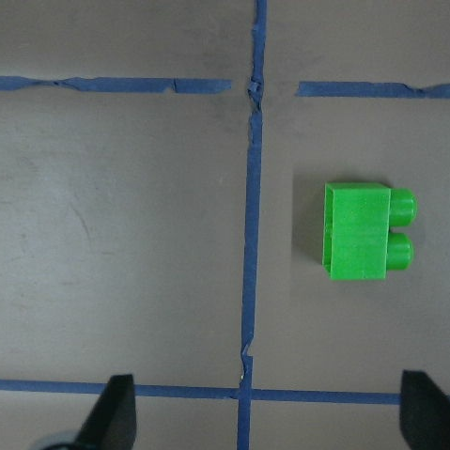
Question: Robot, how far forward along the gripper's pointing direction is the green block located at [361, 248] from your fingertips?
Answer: Approx. 5.3in

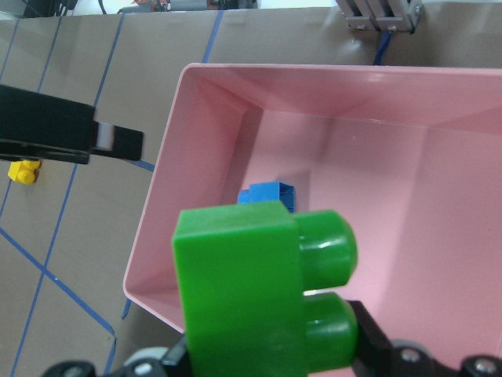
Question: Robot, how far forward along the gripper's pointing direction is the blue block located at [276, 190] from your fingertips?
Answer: Approx. 8.2in

